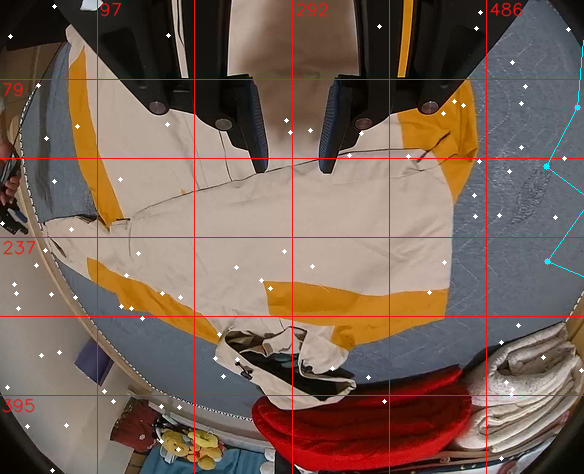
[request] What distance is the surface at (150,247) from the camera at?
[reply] Roughly 11.7 inches from the viewpoint.
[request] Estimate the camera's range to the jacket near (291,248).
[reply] Looks like 10.4 inches.
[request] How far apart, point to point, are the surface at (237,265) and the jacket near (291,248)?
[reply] I get 3.2 inches.
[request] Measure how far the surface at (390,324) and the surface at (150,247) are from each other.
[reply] Approximately 15.6 inches.
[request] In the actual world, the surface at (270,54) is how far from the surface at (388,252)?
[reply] Approximately 9.7 inches.
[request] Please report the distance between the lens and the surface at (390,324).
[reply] Approximately 12.1 inches.
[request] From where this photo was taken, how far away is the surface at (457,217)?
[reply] Approximately 9.4 inches.
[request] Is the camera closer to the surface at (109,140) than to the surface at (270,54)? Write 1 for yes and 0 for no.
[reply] 0
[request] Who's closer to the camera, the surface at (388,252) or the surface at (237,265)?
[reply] The surface at (388,252), it seems.
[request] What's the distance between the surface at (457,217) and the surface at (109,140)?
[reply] They're about 19.5 inches apart.
